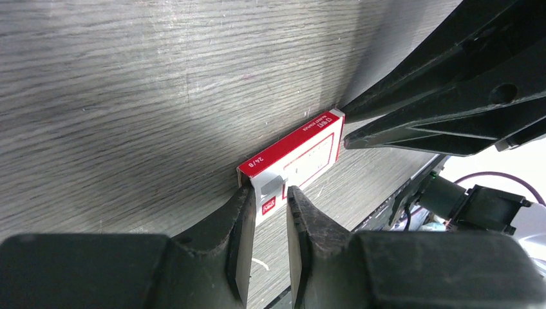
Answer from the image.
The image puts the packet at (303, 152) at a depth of 6 inches.
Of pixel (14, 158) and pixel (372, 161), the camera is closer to pixel (14, 158).
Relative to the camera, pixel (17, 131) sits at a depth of 3 inches.
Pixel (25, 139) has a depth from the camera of 3 inches.
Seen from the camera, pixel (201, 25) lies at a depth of 4 inches.
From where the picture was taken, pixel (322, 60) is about 6 inches away.
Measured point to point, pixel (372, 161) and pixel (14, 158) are 10 inches apart.
